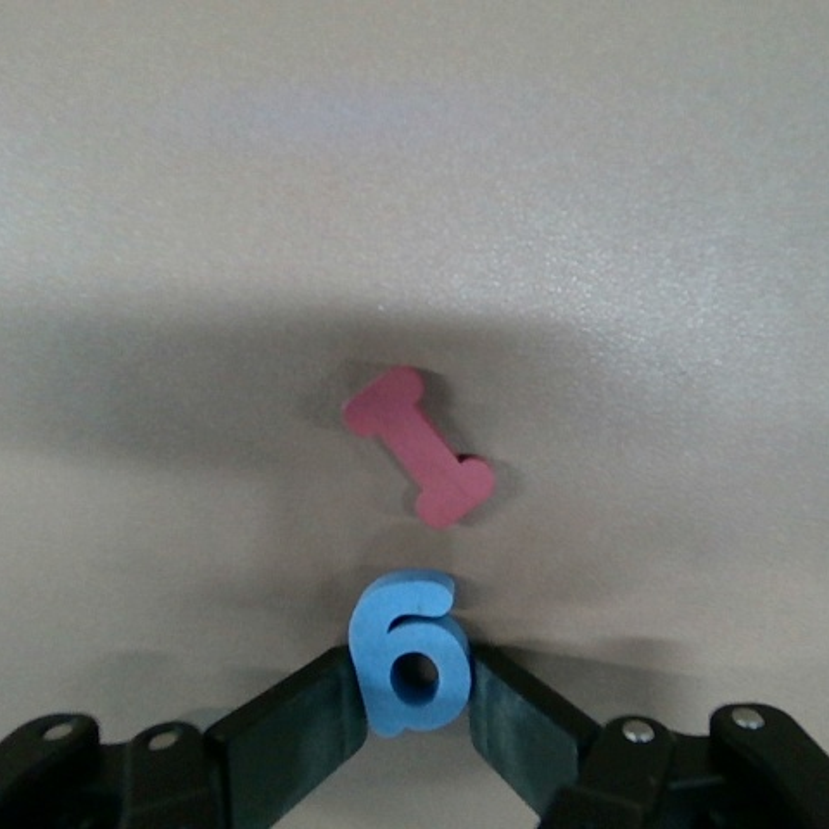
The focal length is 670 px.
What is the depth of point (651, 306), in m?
0.135
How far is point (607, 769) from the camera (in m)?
0.102
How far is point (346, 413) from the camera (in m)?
0.131
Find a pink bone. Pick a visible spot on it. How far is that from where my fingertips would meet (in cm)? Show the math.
Where the fingertips would meet: at (419, 660), depth ≈ 16.4 cm
Pink bone: at (420, 448), depth ≈ 13.1 cm
Ahead = object depth - fingertip depth = 13.1 - 16.4 = -3.3 cm
Right of the fingertips ≈ 0.2 cm
Down from the fingertips ≈ -5.4 cm
Total distance = √(ahead² + right² + down²) = √((-3.3)² + 0.2² + (-5.4)²) = 6.3 cm
